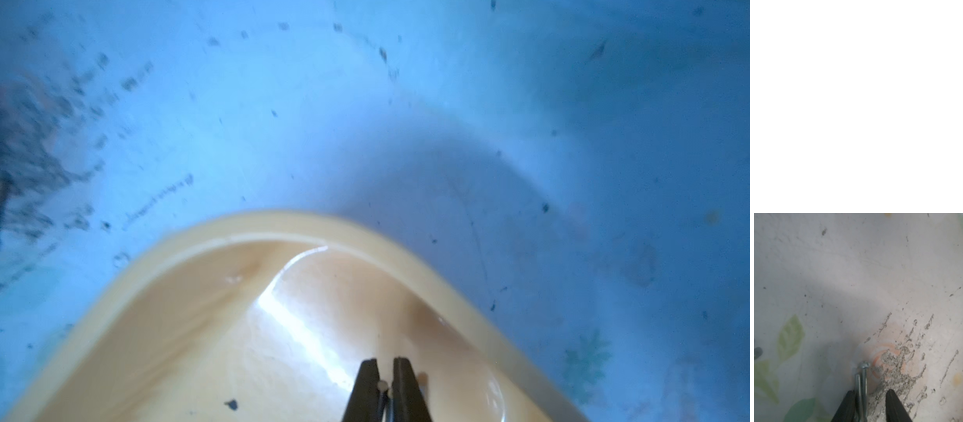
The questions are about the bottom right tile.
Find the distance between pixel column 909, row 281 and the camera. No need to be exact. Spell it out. one hundred five millimetres
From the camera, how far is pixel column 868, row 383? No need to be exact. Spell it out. ninety-six millimetres
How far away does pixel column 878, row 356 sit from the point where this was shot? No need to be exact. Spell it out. ninety-nine millimetres
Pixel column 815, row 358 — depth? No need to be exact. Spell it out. ninety-two millimetres
